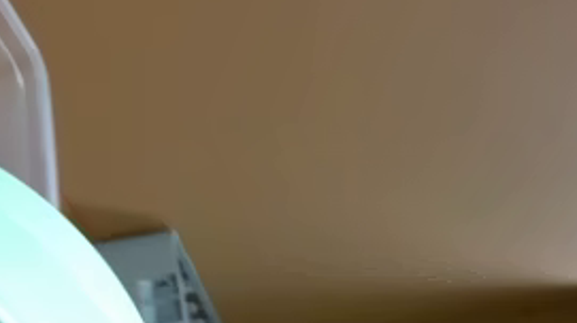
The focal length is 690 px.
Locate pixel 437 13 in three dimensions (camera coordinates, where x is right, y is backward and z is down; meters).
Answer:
(0.131, -0.669, -0.132)

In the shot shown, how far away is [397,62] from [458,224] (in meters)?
0.37

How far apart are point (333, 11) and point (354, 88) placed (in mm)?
110

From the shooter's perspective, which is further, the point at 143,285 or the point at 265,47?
the point at 143,285

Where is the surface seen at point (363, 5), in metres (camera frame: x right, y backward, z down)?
(0.062, -0.636, -0.135)

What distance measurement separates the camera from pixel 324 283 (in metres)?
1.07

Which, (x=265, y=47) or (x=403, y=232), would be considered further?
(x=403, y=232)

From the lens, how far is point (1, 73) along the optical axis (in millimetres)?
404

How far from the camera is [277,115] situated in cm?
72.6

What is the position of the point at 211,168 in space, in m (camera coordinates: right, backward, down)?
(-0.087, -0.773, 0.009)

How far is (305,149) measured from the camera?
2.579 feet

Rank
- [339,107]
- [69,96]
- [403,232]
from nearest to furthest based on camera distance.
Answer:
[69,96]
[339,107]
[403,232]

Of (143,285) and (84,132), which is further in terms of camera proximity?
(143,285)

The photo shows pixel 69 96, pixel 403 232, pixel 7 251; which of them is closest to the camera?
pixel 7 251

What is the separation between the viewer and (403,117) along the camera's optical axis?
2.571ft

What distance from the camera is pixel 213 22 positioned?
604 mm

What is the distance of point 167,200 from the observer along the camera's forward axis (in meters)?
0.80

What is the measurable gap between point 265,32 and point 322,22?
5.2cm

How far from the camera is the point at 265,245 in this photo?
937mm

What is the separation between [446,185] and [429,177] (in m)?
0.04

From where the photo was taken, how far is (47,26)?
560 mm

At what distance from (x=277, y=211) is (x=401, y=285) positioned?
1.129 feet

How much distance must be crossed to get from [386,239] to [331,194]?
163 millimetres
